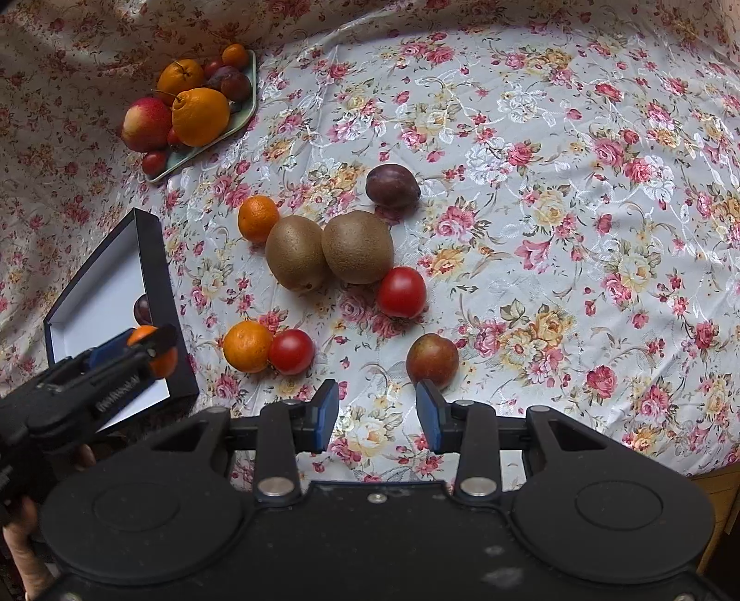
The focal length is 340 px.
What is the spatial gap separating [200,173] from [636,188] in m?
0.429

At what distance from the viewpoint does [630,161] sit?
8.35 inches

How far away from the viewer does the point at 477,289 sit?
240 mm

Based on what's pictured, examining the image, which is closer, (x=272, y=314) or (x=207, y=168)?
(x=272, y=314)

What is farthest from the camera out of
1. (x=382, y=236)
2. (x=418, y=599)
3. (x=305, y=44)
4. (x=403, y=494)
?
(x=305, y=44)

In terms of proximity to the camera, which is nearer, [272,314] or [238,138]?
[272,314]

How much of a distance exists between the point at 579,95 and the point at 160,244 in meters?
0.451

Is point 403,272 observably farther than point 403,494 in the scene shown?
Yes

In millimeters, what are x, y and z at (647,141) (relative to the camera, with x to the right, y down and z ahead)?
(230, -140, 205)

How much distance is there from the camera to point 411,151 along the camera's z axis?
264 millimetres

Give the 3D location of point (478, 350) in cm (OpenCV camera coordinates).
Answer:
(6.9, 3.3, 23.5)

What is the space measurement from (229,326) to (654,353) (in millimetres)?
356

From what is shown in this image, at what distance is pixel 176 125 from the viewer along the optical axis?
0.283 meters

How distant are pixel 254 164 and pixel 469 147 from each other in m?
0.205

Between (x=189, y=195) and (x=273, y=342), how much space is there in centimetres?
21.4

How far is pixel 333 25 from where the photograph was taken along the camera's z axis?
0.293 metres

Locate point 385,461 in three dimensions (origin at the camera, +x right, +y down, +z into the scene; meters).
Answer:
(0.004, 0.112, 0.227)

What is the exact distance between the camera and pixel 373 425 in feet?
0.761

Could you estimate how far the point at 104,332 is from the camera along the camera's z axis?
349 millimetres

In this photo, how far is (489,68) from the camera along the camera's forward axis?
0.255 meters

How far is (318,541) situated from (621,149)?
319 mm

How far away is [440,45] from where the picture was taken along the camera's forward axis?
0.885ft

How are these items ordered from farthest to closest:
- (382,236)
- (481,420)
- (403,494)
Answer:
(382,236) → (481,420) → (403,494)
